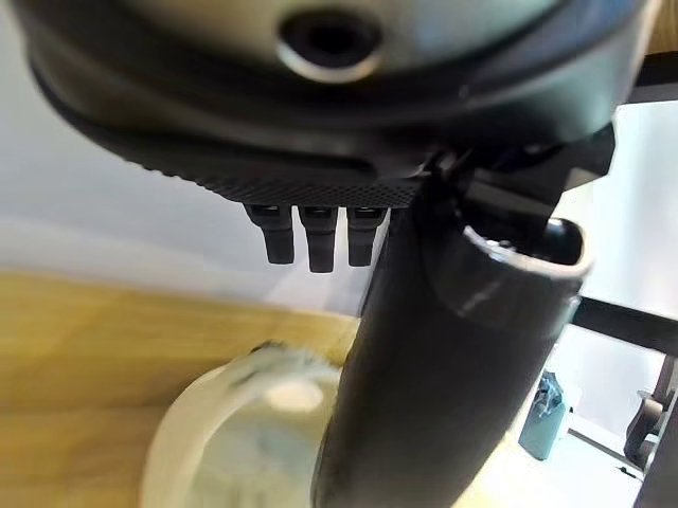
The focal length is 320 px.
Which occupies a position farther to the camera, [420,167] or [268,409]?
[268,409]

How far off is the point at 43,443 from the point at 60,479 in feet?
0.067

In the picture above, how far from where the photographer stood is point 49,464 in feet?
0.459

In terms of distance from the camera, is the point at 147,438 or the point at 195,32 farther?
the point at 147,438

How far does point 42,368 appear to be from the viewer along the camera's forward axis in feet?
0.502

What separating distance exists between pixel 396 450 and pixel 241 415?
122 mm

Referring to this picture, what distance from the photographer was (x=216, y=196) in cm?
23.4

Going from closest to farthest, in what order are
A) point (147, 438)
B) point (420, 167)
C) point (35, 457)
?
point (420, 167)
point (35, 457)
point (147, 438)

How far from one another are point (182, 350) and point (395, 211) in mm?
165

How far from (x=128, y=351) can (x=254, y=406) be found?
0.255 ft

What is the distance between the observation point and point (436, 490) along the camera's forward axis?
0.072 metres

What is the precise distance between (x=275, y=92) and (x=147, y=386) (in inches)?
7.90

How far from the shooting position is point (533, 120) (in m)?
0.049

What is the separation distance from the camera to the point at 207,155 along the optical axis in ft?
0.178

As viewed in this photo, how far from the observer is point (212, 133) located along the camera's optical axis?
1.96 inches

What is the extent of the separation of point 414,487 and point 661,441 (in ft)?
0.687

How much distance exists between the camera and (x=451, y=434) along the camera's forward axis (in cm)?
6.4

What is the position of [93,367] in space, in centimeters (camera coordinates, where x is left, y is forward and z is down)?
(13.5, 16.7, 5.2)

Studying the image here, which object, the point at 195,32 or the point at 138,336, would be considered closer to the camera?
the point at 195,32

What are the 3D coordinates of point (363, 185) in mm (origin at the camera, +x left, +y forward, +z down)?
(-2, 69, -18)

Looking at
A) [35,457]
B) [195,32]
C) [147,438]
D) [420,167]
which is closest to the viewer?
[195,32]

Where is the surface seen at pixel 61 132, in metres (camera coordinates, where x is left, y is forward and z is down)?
(0.159, 0.173, -0.073)

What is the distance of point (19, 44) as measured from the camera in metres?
0.153
